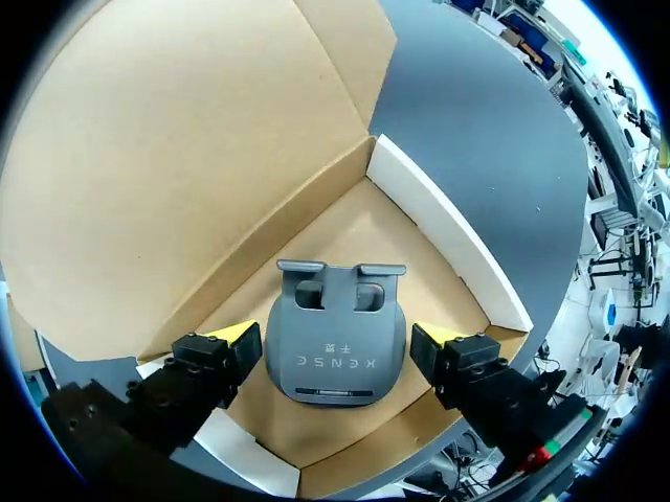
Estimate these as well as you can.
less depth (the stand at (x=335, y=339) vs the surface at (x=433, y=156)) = The stand at (x=335, y=339)
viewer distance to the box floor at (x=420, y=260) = 4.9 in
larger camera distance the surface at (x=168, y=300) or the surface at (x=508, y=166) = The surface at (x=508, y=166)
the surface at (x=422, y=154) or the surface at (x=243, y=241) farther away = The surface at (x=422, y=154)
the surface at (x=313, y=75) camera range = 2.6 in
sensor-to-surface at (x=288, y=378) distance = 3.5 in
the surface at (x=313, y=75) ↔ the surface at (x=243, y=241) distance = 2.9 in
